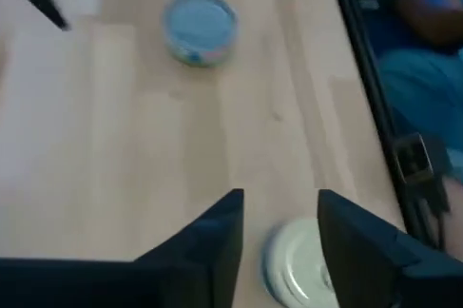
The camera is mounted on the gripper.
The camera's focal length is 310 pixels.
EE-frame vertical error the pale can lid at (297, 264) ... Down by 4.6 in.
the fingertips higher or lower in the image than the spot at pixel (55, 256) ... Higher.
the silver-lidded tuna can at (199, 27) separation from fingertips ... 11.8 in.
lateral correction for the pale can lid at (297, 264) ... Right by 1.2 in.
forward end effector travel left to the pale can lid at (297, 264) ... 4.1 in.
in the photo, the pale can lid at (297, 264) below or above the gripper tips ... Below.
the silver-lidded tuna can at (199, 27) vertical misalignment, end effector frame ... Up by 2.6 in.
